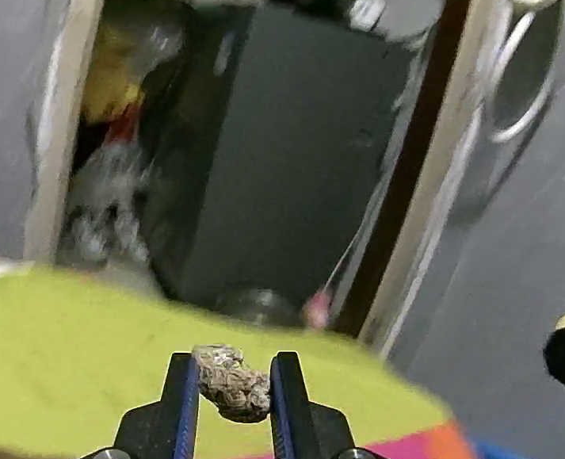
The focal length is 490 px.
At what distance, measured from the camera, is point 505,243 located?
91.1cm

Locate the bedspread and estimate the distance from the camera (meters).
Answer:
(4,368), 0.246 meters

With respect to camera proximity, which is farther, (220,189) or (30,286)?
(220,189)

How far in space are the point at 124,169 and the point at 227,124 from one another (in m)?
0.62

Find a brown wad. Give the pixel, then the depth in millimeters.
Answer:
(235, 383), 123 millimeters

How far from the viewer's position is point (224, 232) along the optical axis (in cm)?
120.6

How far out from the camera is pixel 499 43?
81.9 centimetres

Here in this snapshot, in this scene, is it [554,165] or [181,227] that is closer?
[554,165]

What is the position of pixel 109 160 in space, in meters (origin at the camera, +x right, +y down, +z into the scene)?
(-0.568, -0.232, 1.530)

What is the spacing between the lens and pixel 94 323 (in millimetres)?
324

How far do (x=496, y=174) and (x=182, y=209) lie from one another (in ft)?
2.59

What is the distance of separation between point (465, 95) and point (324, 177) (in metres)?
0.48

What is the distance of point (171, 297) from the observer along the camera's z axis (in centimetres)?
129.7

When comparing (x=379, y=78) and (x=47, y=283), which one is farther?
(x=379, y=78)

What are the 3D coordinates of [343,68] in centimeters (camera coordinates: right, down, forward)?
(15.8, -40.1, 116.7)

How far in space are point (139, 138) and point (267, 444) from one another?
4.869 ft

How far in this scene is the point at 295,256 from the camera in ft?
4.31

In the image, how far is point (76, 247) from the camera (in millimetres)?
1432

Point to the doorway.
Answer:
(273,27)

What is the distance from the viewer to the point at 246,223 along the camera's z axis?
1220 mm
